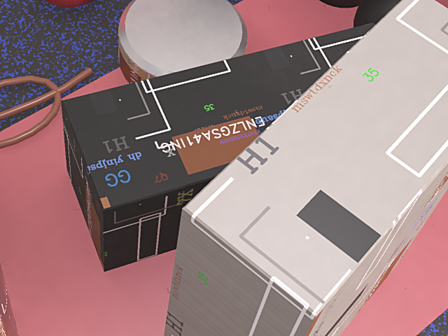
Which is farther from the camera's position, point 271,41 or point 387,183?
point 271,41

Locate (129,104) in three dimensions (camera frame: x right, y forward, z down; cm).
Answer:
(-5.2, 45.8, -3.5)

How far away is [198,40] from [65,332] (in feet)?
0.669

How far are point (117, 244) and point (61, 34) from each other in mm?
187

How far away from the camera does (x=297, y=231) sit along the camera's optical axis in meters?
0.290

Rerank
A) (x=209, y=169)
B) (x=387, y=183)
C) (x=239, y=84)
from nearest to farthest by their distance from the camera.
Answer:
(x=387, y=183), (x=209, y=169), (x=239, y=84)

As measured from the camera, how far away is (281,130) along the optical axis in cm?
31.2

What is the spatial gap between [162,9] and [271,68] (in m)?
0.107

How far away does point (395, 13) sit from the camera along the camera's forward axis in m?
0.352

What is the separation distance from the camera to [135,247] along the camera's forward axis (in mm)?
471

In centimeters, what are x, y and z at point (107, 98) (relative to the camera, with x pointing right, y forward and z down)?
(-6.4, 45.9, -3.8)

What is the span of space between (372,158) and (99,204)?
16.7 cm

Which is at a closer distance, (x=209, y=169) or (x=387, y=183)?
(x=387, y=183)

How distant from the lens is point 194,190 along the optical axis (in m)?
0.442

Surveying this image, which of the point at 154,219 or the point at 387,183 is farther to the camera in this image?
the point at 154,219

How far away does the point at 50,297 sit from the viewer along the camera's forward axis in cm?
47.1

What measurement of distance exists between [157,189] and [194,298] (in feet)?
0.349

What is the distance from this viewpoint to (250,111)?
0.465 m

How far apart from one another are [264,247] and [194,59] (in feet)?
0.872

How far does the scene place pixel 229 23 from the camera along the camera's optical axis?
21.66 inches

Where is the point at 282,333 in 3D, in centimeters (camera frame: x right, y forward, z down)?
(2.1, 30.1, 6.0)

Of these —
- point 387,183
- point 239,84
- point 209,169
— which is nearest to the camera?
point 387,183

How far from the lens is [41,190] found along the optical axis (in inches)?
19.96
